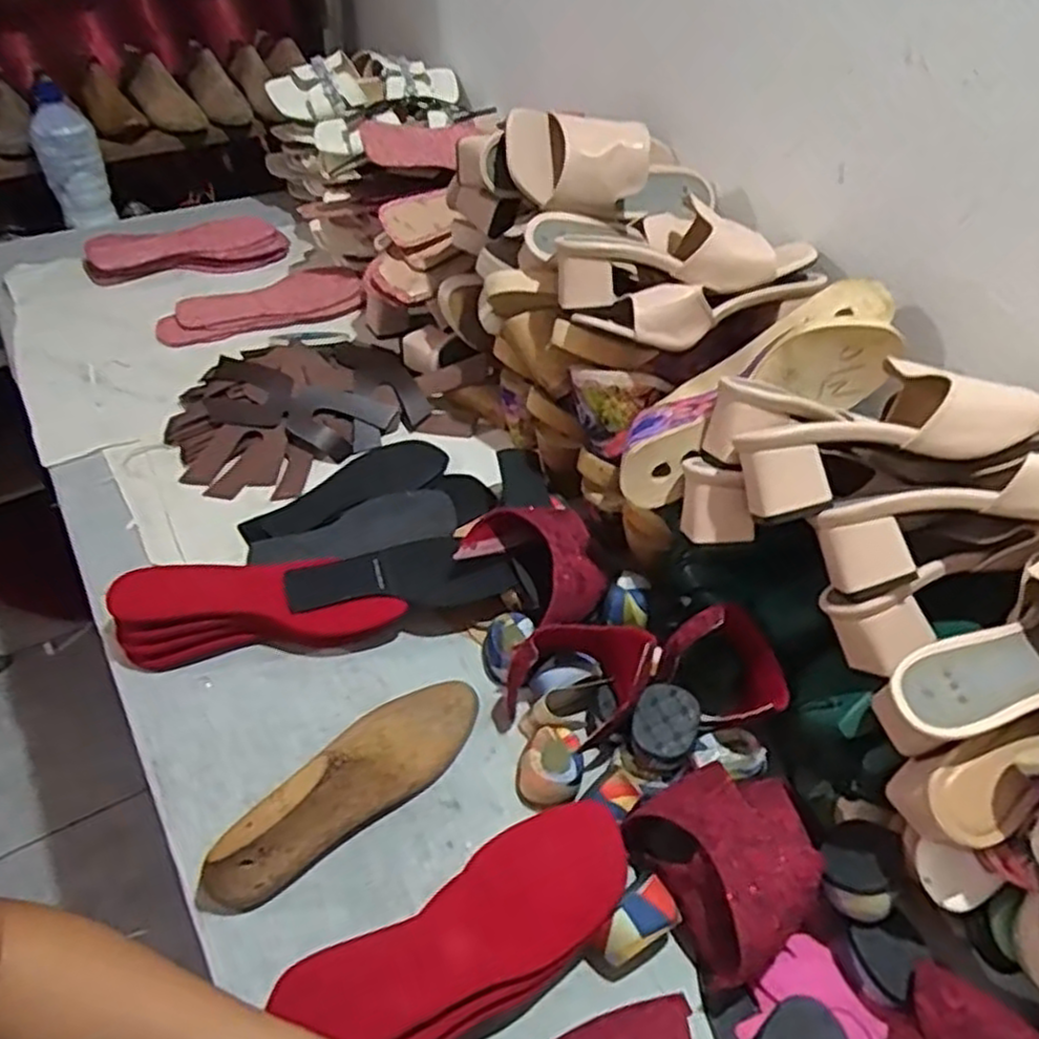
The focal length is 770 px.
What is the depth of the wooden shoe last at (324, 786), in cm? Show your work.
Edge pixels: (197, 893), (476, 694)
Actual span: about 25.7 cm
Span in the image = sqrt((476 - 197)^2 + (893 - 694)^2) = 343 px
Depth = focal length * actual span / span in the image = 770 * 25.7 / 343 = 57.7 cm
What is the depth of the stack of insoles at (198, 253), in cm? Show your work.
Edge pixels: (83, 264), (287, 238)
Actual span: about 28.7 cm
Span in the image = sqrt((287 - 83)^2 + (264 - 238)^2) = 206 px
Depth = focal length * actual span / span in the image = 770 * 28.7 / 206 = 107.3 cm
